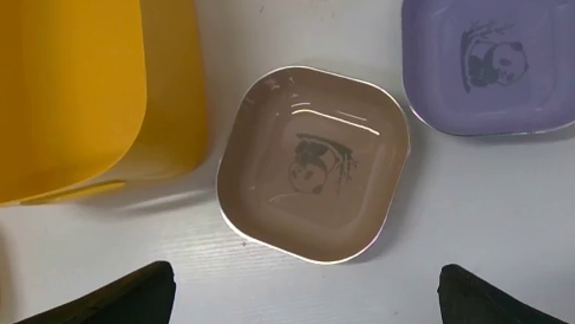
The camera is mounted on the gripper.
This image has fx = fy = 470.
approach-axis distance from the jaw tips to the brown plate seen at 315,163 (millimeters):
205
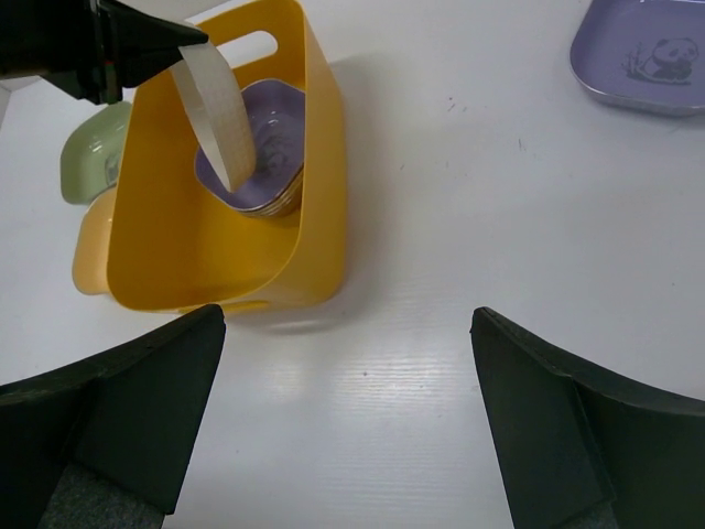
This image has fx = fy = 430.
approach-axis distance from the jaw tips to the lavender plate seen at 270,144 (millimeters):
326
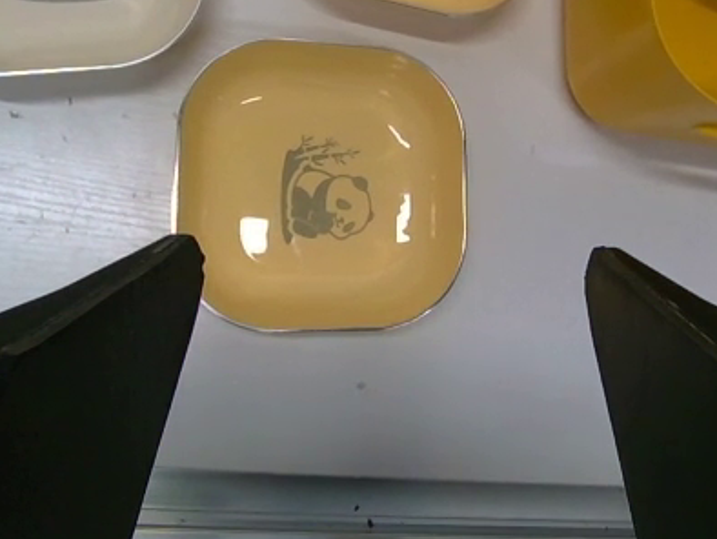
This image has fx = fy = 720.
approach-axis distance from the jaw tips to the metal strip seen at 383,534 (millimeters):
12
